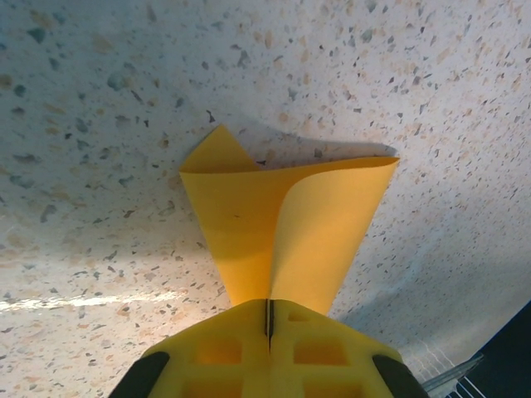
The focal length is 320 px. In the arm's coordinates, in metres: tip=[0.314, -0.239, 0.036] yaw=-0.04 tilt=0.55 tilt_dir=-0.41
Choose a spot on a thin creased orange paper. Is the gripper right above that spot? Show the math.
Thin creased orange paper: at (284, 230)
Where the gripper would land: (237, 265)
Offset right in the image: about 0.018 m
Offset up in the image: about 0.010 m
Image right, in the arm's axes = (cos(yaw), sin(yaw)) = (cos(-0.04), sin(-0.04)) = (0.999, -0.040)
Image up, in the arm's axes = (-sin(yaw), cos(yaw)) = (0.040, 0.999)
Move = offset right * image right + offset up * image up = 0.018 * (0.999, -0.040) + 0.010 * (0.040, 0.999) = (0.018, 0.009) m
Goal = tip + move = (0.314, -0.239) + (0.018, 0.009) = (0.332, -0.230) m
Length of the move = sqrt(0.018^2 + 0.009^2) = 0.02012 m
Lined up (within 0.02 m)? 0.02012 >= 0.02, so no
